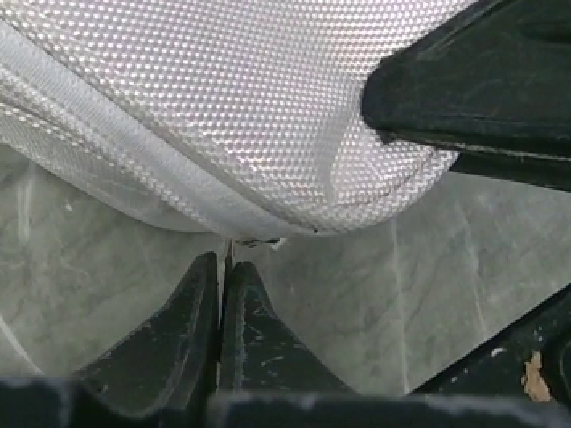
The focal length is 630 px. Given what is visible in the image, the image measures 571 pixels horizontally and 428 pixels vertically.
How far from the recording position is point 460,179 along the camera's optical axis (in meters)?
0.251

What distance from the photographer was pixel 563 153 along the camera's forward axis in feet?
0.395

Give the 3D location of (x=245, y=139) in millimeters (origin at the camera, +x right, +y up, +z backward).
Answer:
(-7, 14, -115)

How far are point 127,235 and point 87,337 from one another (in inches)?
1.28

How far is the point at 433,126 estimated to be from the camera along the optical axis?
124 millimetres

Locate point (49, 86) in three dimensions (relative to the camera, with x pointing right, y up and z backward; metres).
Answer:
(-0.039, 0.021, -0.101)

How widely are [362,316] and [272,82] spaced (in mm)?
126

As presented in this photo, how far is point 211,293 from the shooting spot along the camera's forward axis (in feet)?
0.386

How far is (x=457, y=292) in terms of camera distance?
244 mm

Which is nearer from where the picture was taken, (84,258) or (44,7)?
(44,7)

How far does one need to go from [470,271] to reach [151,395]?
196 mm

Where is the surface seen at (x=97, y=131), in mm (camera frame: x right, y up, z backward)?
(-32, 14, -105)

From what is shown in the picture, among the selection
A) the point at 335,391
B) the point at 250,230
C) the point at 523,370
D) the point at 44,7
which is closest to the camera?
the point at 335,391

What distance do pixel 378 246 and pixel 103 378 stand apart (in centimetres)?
16.3

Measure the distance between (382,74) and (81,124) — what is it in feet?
0.201

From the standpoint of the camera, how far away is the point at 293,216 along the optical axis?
0.121 m

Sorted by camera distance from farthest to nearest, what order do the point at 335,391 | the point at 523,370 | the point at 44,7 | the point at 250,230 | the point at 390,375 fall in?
the point at 523,370 → the point at 390,375 → the point at 250,230 → the point at 44,7 → the point at 335,391

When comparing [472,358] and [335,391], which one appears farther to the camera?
[472,358]

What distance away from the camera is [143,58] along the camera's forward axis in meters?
0.105

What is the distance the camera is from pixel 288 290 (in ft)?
0.701

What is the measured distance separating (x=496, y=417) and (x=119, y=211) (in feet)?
0.534

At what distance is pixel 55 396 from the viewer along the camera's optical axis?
3.4 centimetres

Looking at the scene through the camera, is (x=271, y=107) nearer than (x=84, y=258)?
Yes
